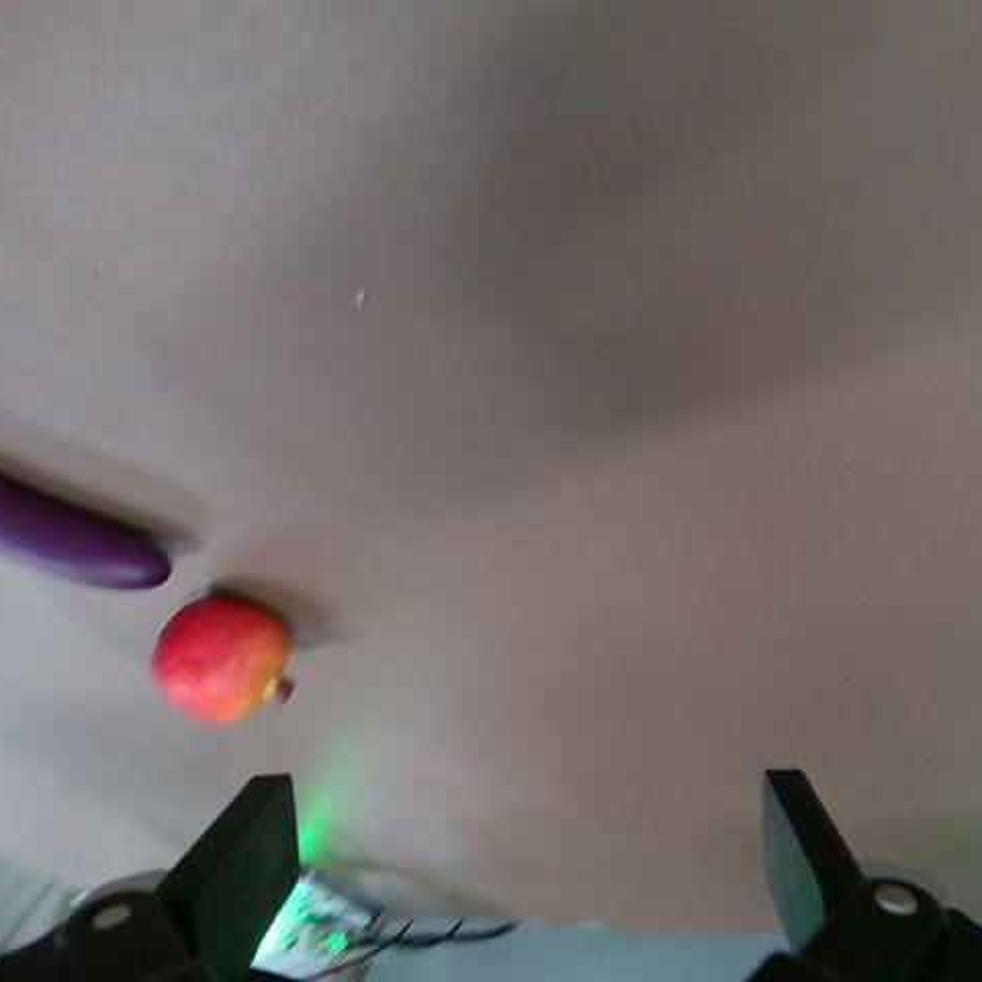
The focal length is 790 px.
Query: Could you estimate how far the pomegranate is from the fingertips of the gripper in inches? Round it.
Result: 15 inches away.
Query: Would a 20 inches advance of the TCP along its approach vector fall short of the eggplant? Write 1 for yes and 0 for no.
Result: 0
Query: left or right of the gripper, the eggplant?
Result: The answer is left.
